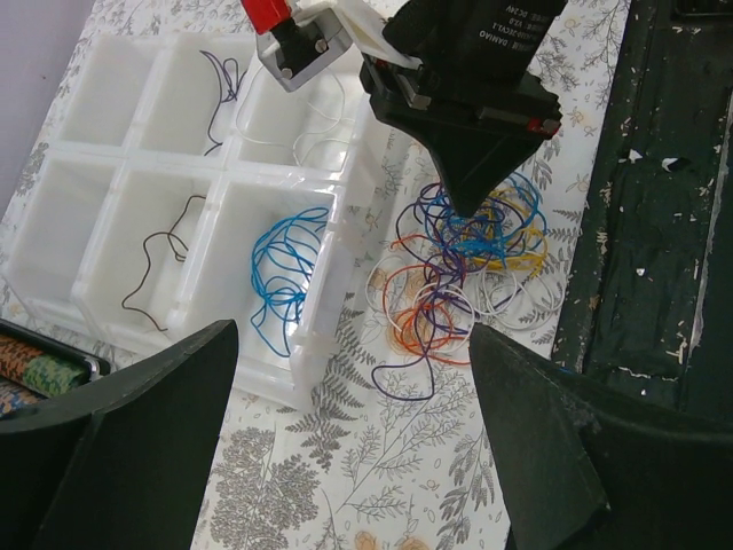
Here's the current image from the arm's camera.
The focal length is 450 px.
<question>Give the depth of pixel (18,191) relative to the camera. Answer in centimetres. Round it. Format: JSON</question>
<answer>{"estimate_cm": 61}</answer>
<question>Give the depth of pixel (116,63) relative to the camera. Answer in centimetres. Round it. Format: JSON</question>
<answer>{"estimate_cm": 52}</answer>
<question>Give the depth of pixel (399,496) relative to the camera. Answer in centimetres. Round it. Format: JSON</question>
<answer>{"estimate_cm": 36}</answer>
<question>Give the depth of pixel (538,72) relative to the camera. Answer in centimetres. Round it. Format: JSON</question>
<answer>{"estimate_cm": 40}</answer>
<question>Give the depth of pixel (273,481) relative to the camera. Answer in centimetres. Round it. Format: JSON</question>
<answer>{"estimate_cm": 40}</answer>
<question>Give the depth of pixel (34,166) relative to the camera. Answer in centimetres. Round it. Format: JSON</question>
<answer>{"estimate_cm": 61}</answer>
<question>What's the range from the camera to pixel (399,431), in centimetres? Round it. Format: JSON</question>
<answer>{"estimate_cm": 37}</answer>
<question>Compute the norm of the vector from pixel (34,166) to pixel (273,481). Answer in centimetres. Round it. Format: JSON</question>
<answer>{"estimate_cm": 54}</answer>
